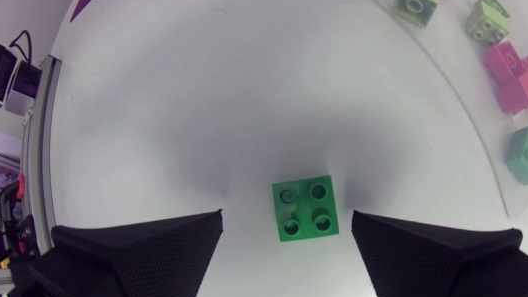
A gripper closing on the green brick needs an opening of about 3.1 cm.
